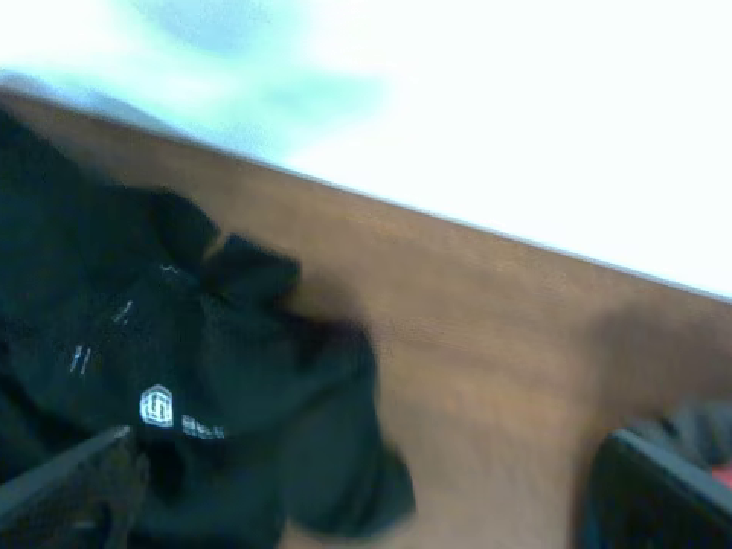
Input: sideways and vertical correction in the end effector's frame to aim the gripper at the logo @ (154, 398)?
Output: The gripper should go 139mm left and 137mm down.
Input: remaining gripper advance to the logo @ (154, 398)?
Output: Looks like 185mm.
